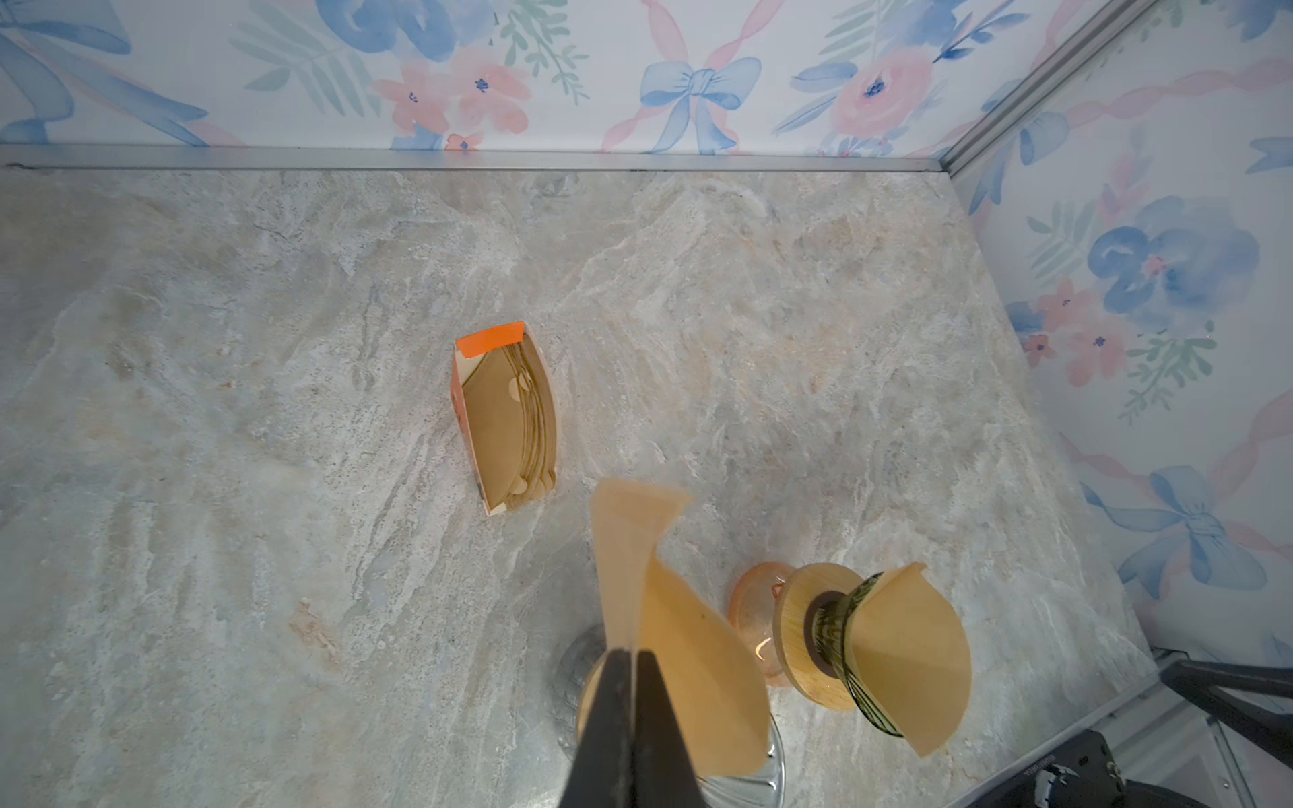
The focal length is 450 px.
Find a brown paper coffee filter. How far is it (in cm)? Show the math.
Location: (909, 646)
Edges: (869, 593), (961, 718)
Span in pixels = sqrt((961 - 869)^2 + (718 - 593)^2) = 155 px
Real span: about 9.5 cm
Depth = focal length * real span / span in pixels = 450 * 9.5 / 155 = 27.6 cm
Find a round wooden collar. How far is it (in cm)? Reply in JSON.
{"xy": [819, 584], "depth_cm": 36.7}
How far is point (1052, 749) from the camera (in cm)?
50.0
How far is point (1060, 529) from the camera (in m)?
0.595
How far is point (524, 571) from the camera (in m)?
0.403
